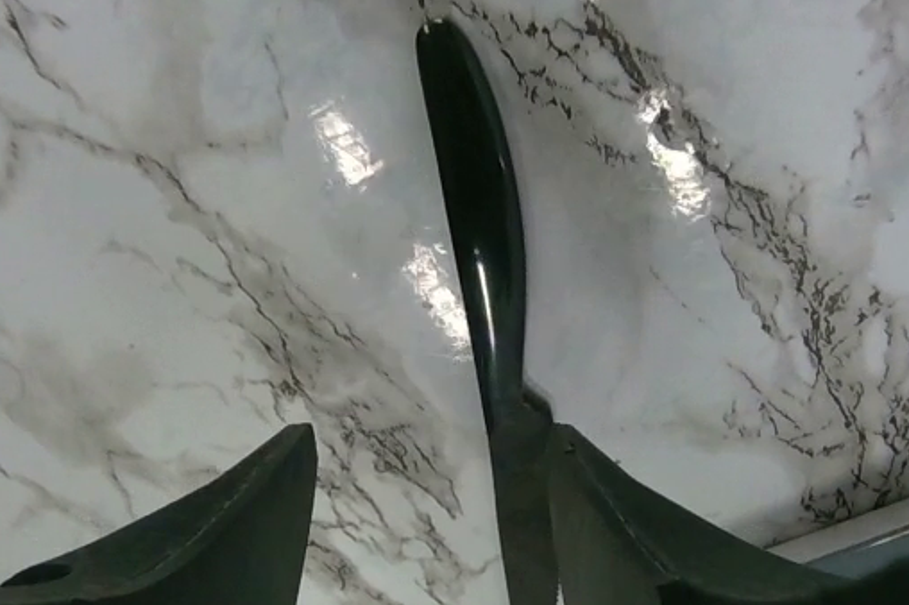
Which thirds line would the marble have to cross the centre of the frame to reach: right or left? right
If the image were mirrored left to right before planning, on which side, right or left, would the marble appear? right
